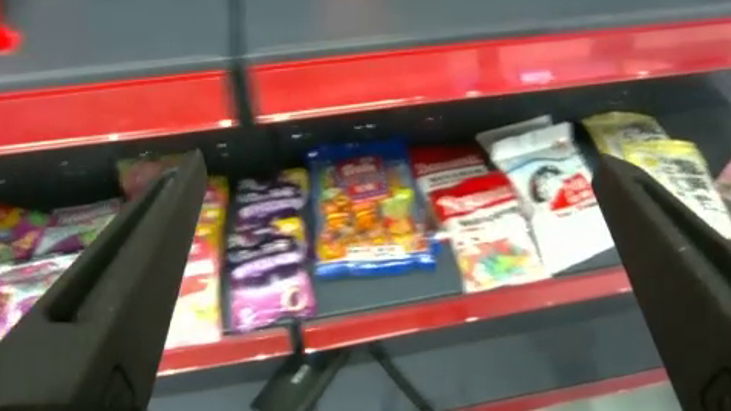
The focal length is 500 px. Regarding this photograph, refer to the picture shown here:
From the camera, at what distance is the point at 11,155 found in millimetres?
747

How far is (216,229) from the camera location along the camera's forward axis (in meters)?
0.723

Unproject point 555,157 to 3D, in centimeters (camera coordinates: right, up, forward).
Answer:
(30.1, 7.6, 79.1)

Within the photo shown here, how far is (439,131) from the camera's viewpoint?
0.856m

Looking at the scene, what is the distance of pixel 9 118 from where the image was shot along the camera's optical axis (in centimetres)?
33.3

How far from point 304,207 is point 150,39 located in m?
0.427

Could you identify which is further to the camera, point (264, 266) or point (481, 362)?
point (481, 362)

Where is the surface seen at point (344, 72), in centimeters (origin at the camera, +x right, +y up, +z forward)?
(-1.5, 9.3, 35.1)

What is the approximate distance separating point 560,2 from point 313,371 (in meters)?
0.818

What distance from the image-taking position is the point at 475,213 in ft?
2.402

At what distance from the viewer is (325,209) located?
738 millimetres

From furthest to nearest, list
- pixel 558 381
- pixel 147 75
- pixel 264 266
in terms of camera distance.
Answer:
pixel 558 381 > pixel 264 266 > pixel 147 75

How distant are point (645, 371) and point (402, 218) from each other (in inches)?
27.14

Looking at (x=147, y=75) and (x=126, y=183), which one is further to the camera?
(x=126, y=183)

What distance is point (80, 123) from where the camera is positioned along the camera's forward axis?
34.1 cm

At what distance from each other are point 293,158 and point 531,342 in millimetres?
646

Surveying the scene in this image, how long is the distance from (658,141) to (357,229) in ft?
1.808

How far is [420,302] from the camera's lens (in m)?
0.692

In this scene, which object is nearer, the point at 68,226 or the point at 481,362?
the point at 68,226

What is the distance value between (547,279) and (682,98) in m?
0.494

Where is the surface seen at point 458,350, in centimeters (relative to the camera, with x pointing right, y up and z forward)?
(19.7, -30.5, 105.9)

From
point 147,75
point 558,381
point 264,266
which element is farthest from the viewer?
point 558,381

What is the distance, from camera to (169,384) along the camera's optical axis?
0.994m
